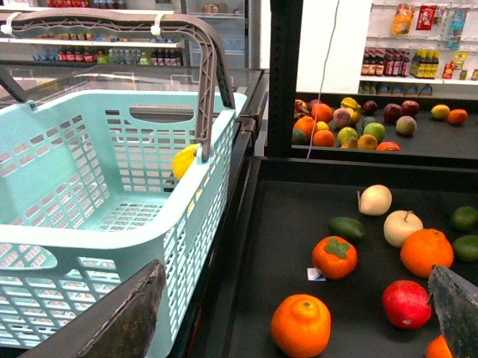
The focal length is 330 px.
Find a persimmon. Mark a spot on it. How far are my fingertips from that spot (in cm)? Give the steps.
Where the fingertips would meet: at (296, 273), depth ≈ 10.2 cm
Persimmon: at (334, 257), depth ≈ 63.4 cm
Ahead = object depth - fingertip depth = 63.4 - 10.2 = 53.2 cm
Right of the fingertips ≈ 12.0 cm
Down from the fingertips ≈ 8.1 cm
Distance = √(ahead² + right² + down²) = √(53.2² + 12.0² + 8.1²) = 55.1 cm
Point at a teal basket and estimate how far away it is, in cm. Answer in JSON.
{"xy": [100, 176], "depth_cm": 56.1}
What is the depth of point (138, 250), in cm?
20.2
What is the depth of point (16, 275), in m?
0.247
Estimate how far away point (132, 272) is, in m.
0.233
